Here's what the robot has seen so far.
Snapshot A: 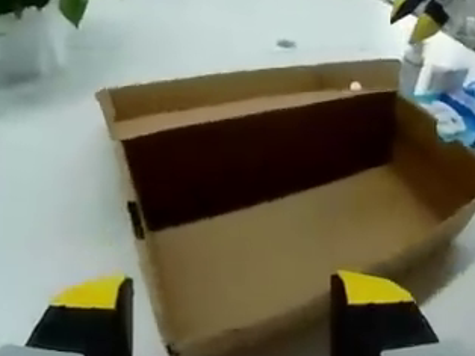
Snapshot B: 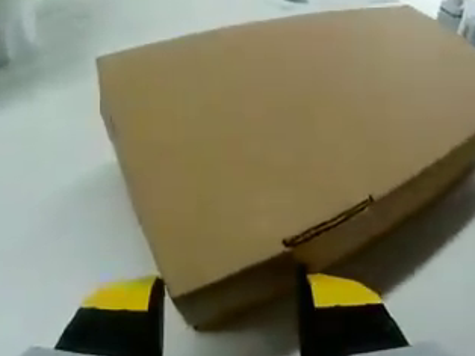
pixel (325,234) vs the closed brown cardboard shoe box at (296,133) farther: The closed brown cardboard shoe box at (296,133).
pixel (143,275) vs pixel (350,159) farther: Pixel (143,275).
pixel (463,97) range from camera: 0.163 m.
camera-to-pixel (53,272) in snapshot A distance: 0.230 m.
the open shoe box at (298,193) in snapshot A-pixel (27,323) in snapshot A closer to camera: Pixel (27,323) in snapshot A.
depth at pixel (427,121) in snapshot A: 0.284 m.
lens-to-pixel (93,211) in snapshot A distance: 0.280 m.
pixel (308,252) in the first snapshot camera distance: 0.268 m.
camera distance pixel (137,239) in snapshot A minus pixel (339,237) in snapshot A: -0.105 m.
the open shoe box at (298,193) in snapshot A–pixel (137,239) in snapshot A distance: 0.184 m.
